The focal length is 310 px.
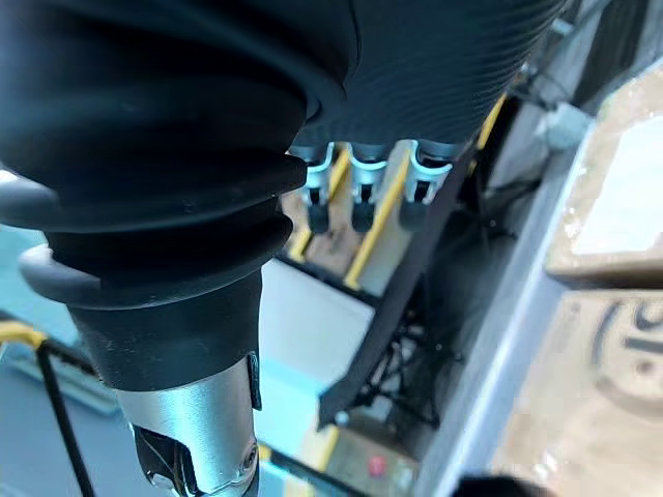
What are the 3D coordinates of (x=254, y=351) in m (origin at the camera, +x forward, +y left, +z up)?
(0.080, 0.018, -0.023)

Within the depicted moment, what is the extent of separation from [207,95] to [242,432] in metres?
0.079

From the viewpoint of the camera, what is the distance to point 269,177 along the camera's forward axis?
0.057 metres

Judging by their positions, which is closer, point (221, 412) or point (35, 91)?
point (35, 91)

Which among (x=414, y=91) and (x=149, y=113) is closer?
(x=149, y=113)

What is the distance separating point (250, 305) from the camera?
0.073 metres

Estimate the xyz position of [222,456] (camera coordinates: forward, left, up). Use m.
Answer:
(0.081, 0.026, -0.050)

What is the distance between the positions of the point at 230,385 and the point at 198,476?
26 millimetres

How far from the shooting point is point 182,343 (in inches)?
2.58

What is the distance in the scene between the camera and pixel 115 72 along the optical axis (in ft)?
0.126

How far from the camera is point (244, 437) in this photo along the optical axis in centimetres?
8.5

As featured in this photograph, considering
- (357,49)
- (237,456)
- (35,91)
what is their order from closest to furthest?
(35,91)
(357,49)
(237,456)

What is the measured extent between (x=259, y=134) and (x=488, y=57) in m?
0.048

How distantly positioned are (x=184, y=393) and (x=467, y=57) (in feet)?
0.301

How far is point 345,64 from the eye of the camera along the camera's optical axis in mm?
57

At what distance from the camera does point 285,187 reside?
0.062 m

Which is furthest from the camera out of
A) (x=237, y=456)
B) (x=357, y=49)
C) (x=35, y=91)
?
(x=237, y=456)

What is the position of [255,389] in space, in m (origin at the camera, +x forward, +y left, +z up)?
(0.085, 0.018, -0.035)

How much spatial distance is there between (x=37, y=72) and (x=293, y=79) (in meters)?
0.035

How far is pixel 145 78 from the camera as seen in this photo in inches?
1.57

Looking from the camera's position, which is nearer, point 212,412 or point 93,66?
point 93,66

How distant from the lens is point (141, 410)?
7.0 cm
